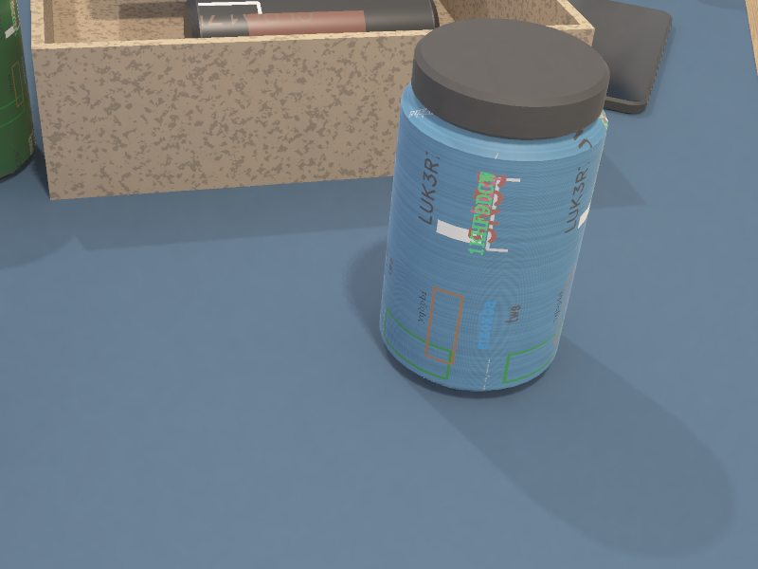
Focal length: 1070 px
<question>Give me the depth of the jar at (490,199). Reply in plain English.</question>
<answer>35.6 cm.</answer>
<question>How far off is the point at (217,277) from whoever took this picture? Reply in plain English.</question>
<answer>Its depth is about 46.0 cm.</answer>
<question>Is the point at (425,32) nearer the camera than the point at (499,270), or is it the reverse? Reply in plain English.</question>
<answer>The point at (499,270) is nearer the lens.</answer>
